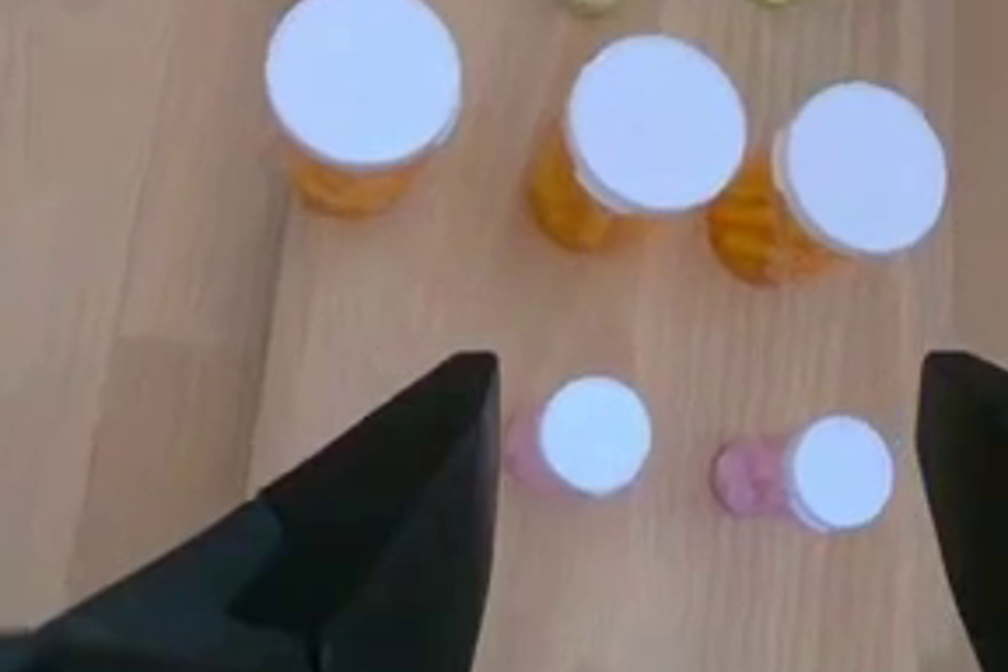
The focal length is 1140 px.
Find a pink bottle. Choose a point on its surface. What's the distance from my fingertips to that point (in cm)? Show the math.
Where the fingertips would meet: at (694, 427), depth: about 10.9 cm
Pink bottle: at (810, 477), depth: about 27.2 cm
Ahead = object depth - fingertip depth = 27.2 - 10.9 = 16.3 cm
Right of the fingertips: about 4.3 cm
Down from the fingertips: about 4.0 cm
Total distance = sqrt(ahead^2 + right^2 + down^2) = sqrt(16.3^2 + 4.3^2 + 4.0^2) = 17.3 cm
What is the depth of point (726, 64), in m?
0.365
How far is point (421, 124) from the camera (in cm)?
26.6
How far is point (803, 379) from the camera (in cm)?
34.6
